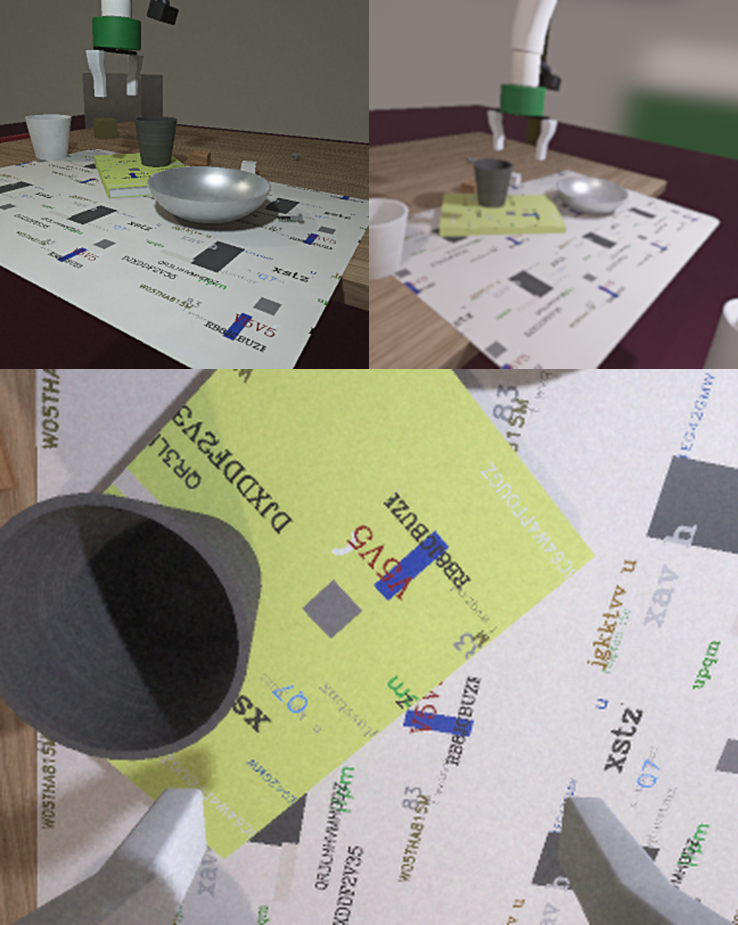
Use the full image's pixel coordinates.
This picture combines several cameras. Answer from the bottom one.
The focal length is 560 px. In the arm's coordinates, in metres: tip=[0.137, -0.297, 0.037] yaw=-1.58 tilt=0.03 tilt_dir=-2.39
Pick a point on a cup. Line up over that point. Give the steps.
Cup: pixel (116, 621)
Where the gripper would land: (375, 648)
Gap right in the image ~ -0.098 m
Gap up in the image ~ 0.017 m
Image right, in the arm's axes = (cos(yaw), sin(yaw)) = (cos(-1.58), sin(-1.58)) = (-0.009, -1.000)
Image up, in the arm's axes = (-sin(yaw), cos(yaw)) = (1.000, -0.009)
Move = gap right * image right + gap up * image up = -0.098 * (-0.009, -1.000) + 0.017 * (1.000, -0.009) = (0.018, 0.098) m
New position = tip + move = (0.137, -0.297) + (0.018, 0.098) = (0.155, -0.199) m
Length of the move = sqrt(0.018**2 + 0.098**2) = 0.100 m
Lined up already (within 0.02 m)? 0.100 >= 0.02, so no
